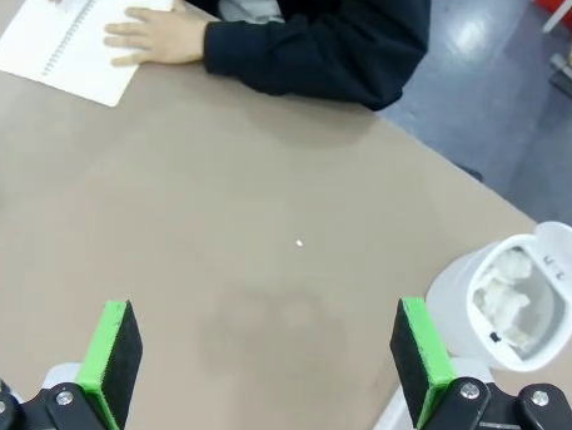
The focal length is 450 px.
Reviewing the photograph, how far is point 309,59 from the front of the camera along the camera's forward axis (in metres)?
0.542

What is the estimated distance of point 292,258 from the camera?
561 millimetres

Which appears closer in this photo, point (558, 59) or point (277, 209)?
point (277, 209)

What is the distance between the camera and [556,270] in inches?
17.14

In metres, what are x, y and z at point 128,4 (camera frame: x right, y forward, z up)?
(-0.252, 0.639, 0.329)

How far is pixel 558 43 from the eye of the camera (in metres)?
1.716

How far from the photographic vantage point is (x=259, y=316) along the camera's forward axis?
543 mm

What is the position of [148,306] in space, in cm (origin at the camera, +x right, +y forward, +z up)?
(-17.1, 54.2, -11.3)

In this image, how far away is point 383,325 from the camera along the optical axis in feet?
1.783

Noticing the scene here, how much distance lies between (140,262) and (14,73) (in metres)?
0.379

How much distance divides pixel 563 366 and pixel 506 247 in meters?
0.261

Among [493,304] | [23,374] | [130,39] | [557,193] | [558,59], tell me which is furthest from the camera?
[558,59]

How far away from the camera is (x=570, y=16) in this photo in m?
1.670

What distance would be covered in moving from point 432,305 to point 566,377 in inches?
9.80

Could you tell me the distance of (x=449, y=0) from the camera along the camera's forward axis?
1.739 meters

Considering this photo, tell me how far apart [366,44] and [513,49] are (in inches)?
60.73

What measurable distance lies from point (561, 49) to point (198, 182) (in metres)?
1.897

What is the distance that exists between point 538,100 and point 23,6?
179.9 centimetres

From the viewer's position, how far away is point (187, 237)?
0.563 m

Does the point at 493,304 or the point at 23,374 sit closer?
the point at 493,304

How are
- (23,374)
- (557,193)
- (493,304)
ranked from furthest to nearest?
1. (557,193)
2. (23,374)
3. (493,304)

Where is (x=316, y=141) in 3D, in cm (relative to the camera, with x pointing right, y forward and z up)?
(3.9, 59.7, 9.7)

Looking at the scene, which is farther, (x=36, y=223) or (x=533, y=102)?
(x=533, y=102)
